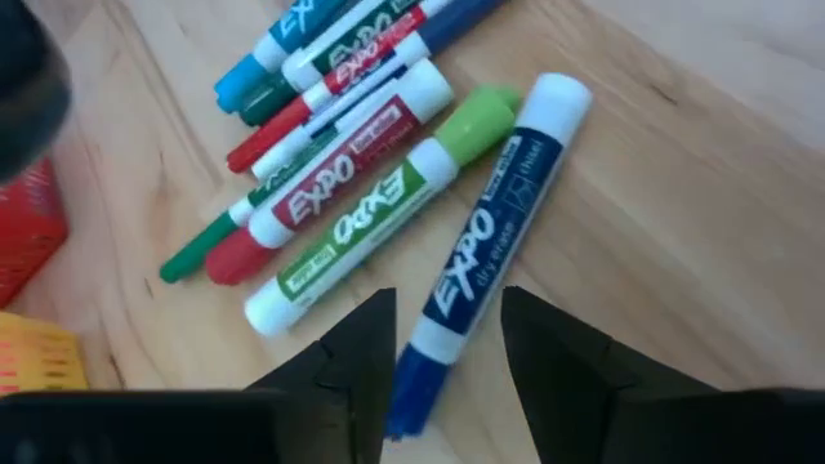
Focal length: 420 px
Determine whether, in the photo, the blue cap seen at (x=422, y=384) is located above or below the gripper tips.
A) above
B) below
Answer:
B
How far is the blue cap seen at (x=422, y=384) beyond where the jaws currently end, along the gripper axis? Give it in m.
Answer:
0.006 metres
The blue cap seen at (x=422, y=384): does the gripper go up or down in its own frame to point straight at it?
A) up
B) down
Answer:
B
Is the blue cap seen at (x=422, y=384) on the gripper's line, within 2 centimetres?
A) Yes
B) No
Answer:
B
